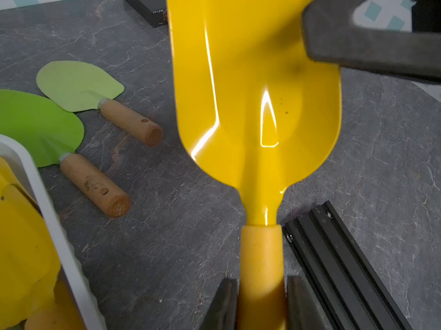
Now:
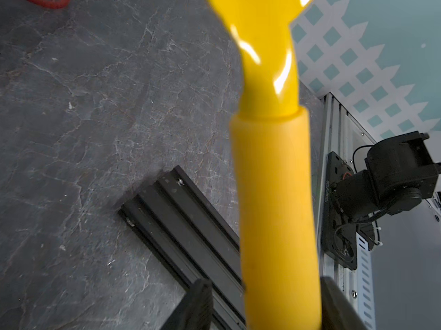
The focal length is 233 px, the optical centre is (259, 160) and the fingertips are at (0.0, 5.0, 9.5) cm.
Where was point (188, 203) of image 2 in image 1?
[334, 235]
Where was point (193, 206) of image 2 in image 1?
[338, 238]
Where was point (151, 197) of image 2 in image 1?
[306, 222]
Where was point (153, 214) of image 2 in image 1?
[306, 237]
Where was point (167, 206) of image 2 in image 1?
[317, 233]
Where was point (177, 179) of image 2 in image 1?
[327, 212]
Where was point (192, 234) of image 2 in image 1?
[336, 263]
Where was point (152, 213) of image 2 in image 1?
[306, 235]
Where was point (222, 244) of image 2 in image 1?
[363, 283]
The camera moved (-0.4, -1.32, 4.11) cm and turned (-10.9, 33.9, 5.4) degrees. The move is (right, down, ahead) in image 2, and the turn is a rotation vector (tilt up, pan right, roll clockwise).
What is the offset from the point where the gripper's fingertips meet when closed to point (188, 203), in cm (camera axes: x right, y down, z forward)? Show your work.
Same point in image 1: (334, 235)
Lens distortion: small, but non-square pixels can throw off triangulation
Depth by eye ≈ 21.2 cm
Right of the camera ≈ -6.5 cm
Down from the camera ≈ 3.7 cm
From the fingertips = (right, down, depth) − fingertips = (-6.5, 3.7, 21.2) − (0.0, 5.0, 9.5) = (-6.5, -1.3, 11.7) cm
Between the fingers? no
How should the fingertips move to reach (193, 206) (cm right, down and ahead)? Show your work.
Same point in image 1: (338, 238)
Lens distortion: small, but non-square pixels can throw off triangulation
Depth by eye ≈ 21.3 cm
Right of the camera ≈ -6.1 cm
Down from the camera ≈ 3.9 cm
From the fingertips = (right, down, depth) − fingertips = (-6.1, 3.9, 21.3) − (0.0, 5.0, 9.5) = (-6.1, -1.1, 11.8) cm
Between the fingers? no
